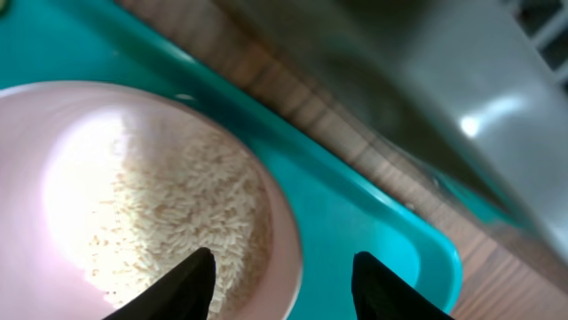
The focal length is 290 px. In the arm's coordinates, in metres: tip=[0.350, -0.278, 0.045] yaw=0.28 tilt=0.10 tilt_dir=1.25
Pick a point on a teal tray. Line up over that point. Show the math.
Teal tray: pixel (355, 223)
Going straight down, the gripper lands at: (279, 224)
Offset right in the image ~ 0.042 m
Offset up in the image ~ -0.018 m
Image right, in the arm's axes = (cos(yaw), sin(yaw)) = (cos(0.28), sin(0.28)) = (0.961, 0.276)
Image up, in the arm's axes = (-sin(yaw), cos(yaw)) = (-0.276, 0.961)
Move = offset right * image right + offset up * image up = 0.042 * (0.961, 0.276) + (-0.018) * (-0.276, 0.961) = (0.045, -0.006) m
New position = tip + move = (0.350, -0.278) + (0.045, -0.006) = (0.395, -0.284) m
Length of the move = sqrt(0.045**2 + (-0.006)**2) = 0.045 m
Lined up before moving (within 0.02 m)? 0.045 >= 0.02, so no
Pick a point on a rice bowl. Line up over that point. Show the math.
Rice bowl: pixel (107, 179)
Going straight down, the gripper lands at: (279, 224)
Offset right in the image ~ -0.069 m
Offset up in the image ~ 0.016 m
Image right, in the arm's axes = (cos(yaw), sin(yaw)) = (cos(0.28), sin(0.28)) = (0.961, 0.276)
Image up, in the arm's axes = (-sin(yaw), cos(yaw)) = (-0.276, 0.961)
Move = offset right * image right + offset up * image up = -0.069 * (0.961, 0.276) + 0.016 * (-0.276, 0.961) = (-0.071, -0.004) m
New position = tip + move = (0.350, -0.278) + (-0.071, -0.004) = (0.279, -0.282) m
Length of the move = sqrt((-0.071)**2 + (-0.004)**2) = 0.071 m
Lined up before moving (within 0.02 m)? 0.071 >= 0.02, so no
